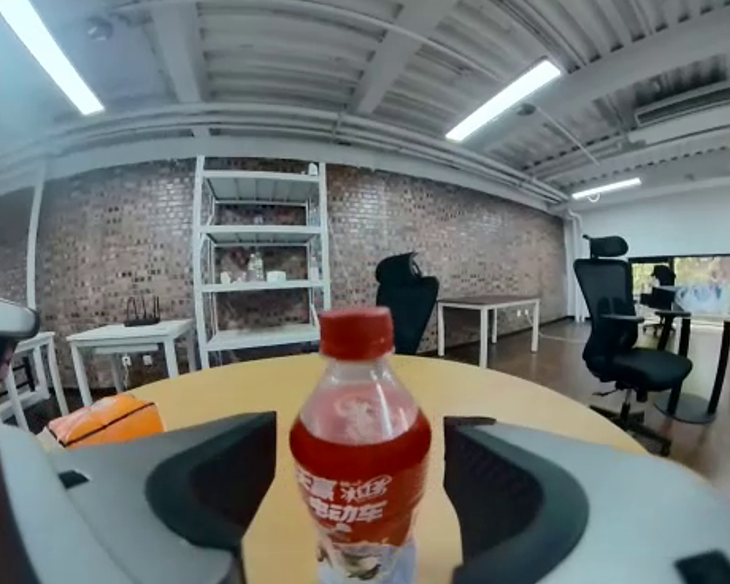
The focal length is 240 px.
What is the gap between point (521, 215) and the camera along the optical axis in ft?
12.263

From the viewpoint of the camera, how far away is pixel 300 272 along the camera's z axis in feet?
7.596

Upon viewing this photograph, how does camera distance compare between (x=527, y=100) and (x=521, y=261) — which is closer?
(x=527, y=100)

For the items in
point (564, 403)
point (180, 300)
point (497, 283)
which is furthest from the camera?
point (497, 283)

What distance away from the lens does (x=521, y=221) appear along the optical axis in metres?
3.725

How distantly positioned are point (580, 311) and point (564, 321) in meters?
0.410

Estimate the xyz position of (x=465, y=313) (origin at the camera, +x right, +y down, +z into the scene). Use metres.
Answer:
(1.392, 0.290, 3.173)

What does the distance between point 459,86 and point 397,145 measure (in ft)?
2.913

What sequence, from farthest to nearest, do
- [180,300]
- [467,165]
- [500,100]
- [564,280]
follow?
[564,280], [467,165], [180,300], [500,100]

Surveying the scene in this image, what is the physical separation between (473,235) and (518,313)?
1.588 metres

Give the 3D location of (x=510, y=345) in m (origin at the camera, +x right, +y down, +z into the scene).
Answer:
(2.038, 0.733, 3.036)

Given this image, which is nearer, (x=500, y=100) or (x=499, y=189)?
(x=500, y=100)

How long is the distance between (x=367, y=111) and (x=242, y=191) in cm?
139.8

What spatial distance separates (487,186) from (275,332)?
358.0 centimetres

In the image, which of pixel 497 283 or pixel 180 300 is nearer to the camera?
pixel 180 300

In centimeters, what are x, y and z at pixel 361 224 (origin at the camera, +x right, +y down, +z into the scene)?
(-4.2, -73.8, 257.6)

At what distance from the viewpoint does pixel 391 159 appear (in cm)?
269.2

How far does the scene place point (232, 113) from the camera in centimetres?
169.6

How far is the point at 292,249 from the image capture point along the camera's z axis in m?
2.284

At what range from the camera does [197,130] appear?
1.809 metres

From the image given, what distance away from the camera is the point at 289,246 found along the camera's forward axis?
2.274 m

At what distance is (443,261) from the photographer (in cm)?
300.4

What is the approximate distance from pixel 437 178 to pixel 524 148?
1.529m
